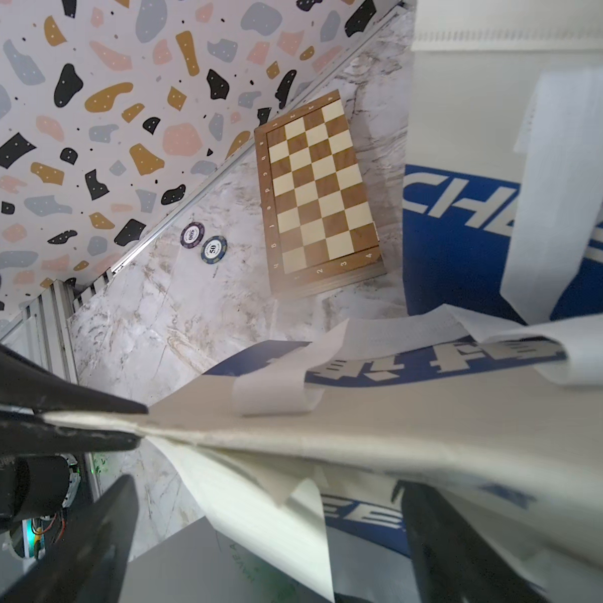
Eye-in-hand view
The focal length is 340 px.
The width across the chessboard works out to 4.7 in.
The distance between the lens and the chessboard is 15.1 in.
